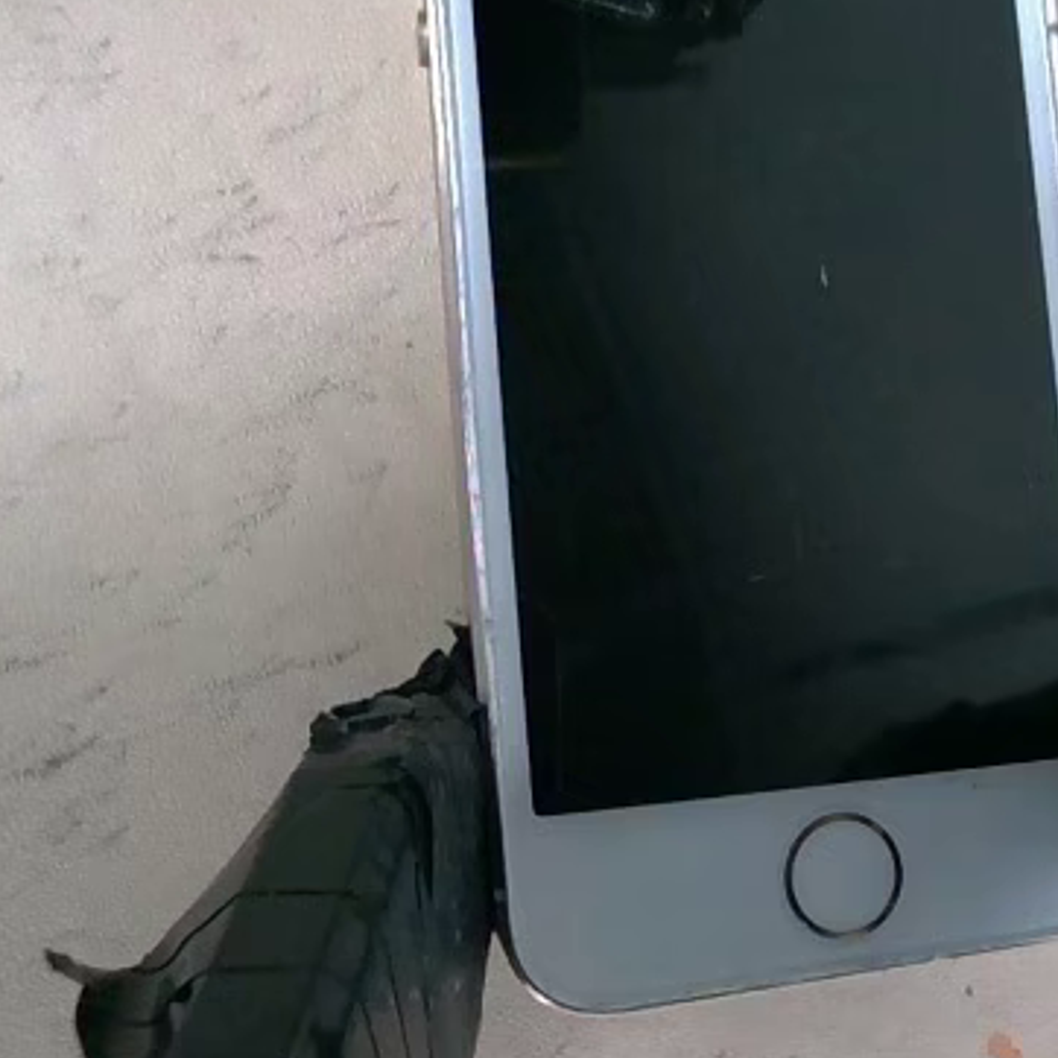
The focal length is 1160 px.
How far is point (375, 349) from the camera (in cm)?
10.5
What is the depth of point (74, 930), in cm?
10.0
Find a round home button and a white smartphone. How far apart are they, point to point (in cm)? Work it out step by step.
Round home button: at (843, 863), depth ~ 9.6 cm
White smartphone: at (802, 533), depth ~ 9.7 cm
Offset in the image plane ~ 2.8 cm
Depth offset = 9.7 - 9.6 = 0.1 cm
Distance = sqrt(offset in the image plane**2 + depth offset**2) = sqrt(2.8**2 + 0.1**2) = 2.8 cm
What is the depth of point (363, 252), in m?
0.10
